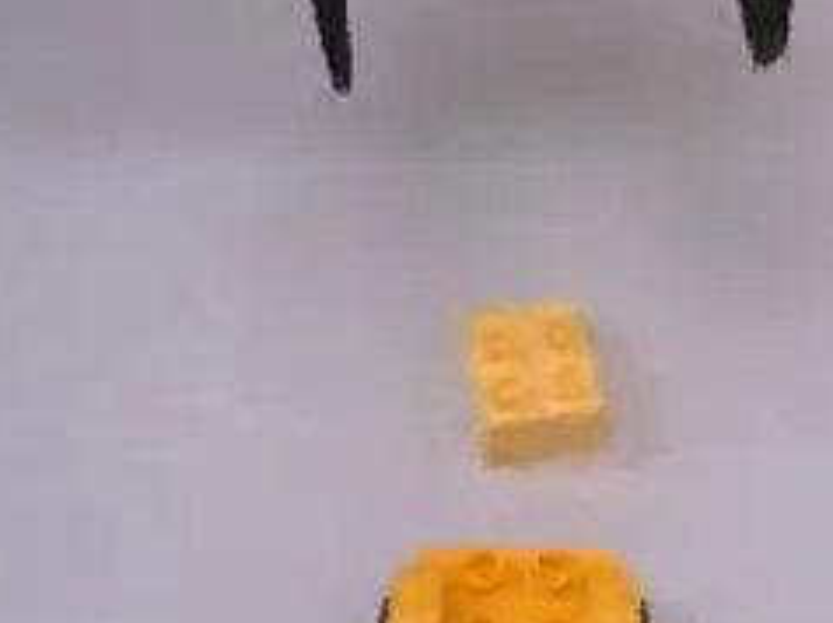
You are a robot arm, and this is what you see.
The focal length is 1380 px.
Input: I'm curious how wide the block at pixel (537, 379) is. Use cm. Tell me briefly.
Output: Somewhere near 3.2 cm.
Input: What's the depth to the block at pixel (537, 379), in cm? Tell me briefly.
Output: Approximately 35.6 cm.
